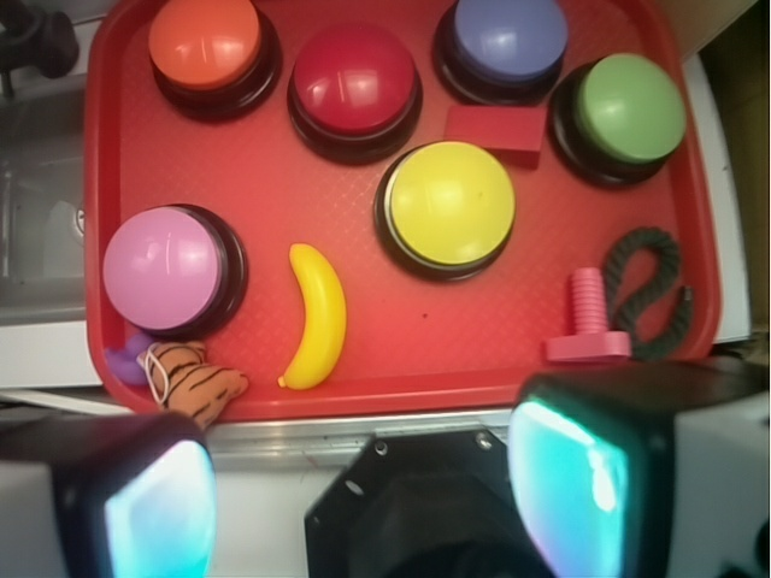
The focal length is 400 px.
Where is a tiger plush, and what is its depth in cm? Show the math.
Pixel: (194, 388)
Edges: (147, 349), (224, 407)
Size in pixels = sqrt((224 - 147)^2 + (407 - 349)^2) = 96 px
Actual size ≈ 5.5 cm
Distance = focal length * actual size / size in pixels = 400 * 5.5 / 96 = 22.9 cm
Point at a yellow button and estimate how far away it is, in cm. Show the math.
Pixel: (448, 193)
Edges: (386, 203), (515, 203)
Size in pixels = 515 - 386 = 129 px
Actual size ≈ 7.3 cm
Distance = focal length * actual size / size in pixels = 400 * 7.3 / 129 = 22.6 cm
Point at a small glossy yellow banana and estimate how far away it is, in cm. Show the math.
Pixel: (317, 355)
Edges: (309, 388), (321, 253)
Size in pixels = sqrt((321 - 309)^2 + (388 - 253)^2) = 136 px
Actual size ≈ 8.1 cm
Distance = focal length * actual size / size in pixels = 400 * 8.1 / 136 = 23.8 cm
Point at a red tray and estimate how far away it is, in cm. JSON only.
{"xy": [429, 346], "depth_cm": 25.2}
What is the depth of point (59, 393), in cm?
25.1
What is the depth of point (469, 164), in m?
0.224
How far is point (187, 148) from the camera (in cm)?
26.0
